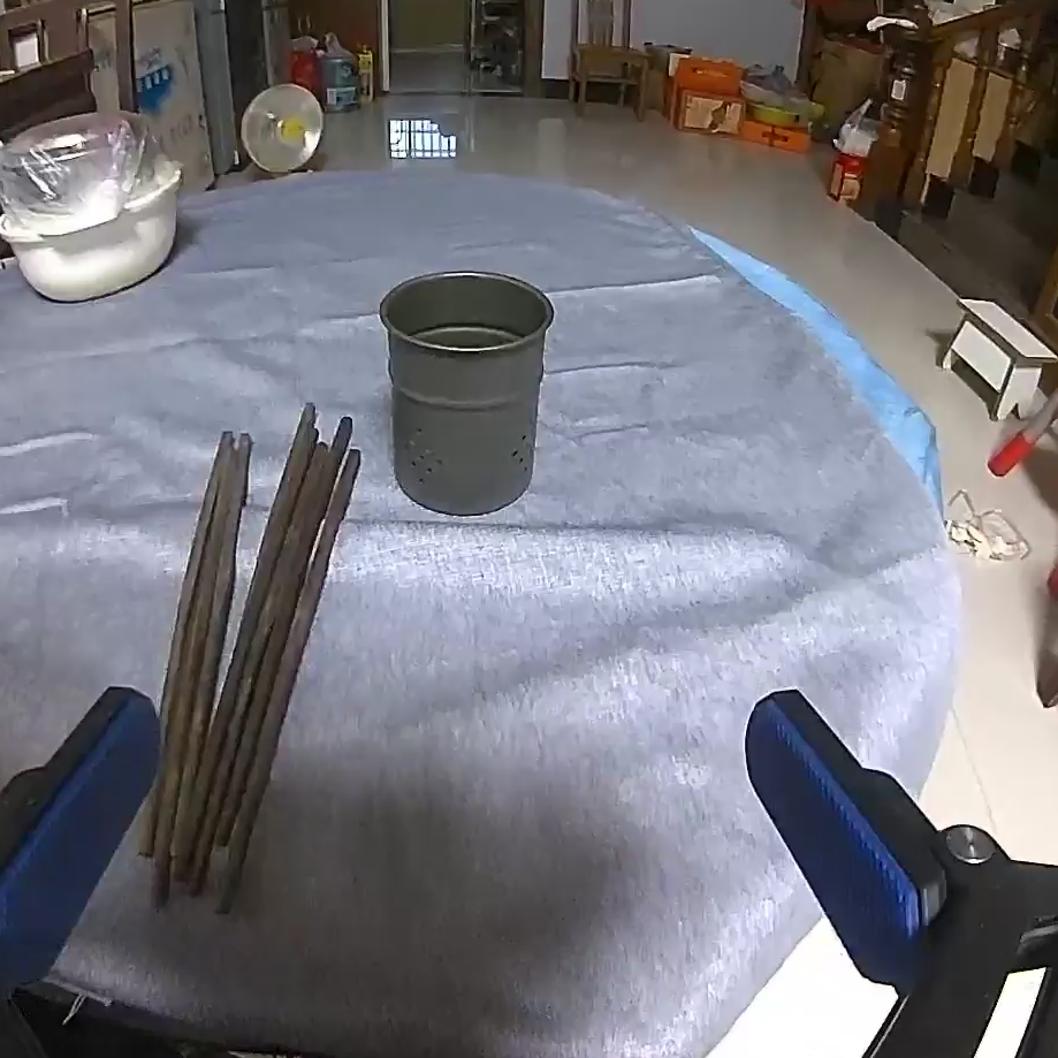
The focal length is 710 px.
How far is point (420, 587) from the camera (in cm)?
33.1
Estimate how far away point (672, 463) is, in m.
0.400
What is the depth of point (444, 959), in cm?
20.3
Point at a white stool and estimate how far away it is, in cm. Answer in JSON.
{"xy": [998, 352], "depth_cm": 146.2}
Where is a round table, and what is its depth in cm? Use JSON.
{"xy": [549, 708], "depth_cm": 28.1}
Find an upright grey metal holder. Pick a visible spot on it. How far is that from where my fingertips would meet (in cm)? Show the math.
Where the fingertips would meet: pixel (452, 680), depth ≈ 12.9 cm
Upright grey metal holder: pixel (465, 396), depth ≈ 32.0 cm
Forward = object depth - fingertip depth = 32.0 - 12.9 = 19.1 cm
Right of the fingertips ≈ 0.8 cm
Down from the fingertips ≈ -7.7 cm
Straight-line distance = √(forward² + right² + down²) = √(19.1² + 0.8² + (-7.7)²) = 20.6 cm
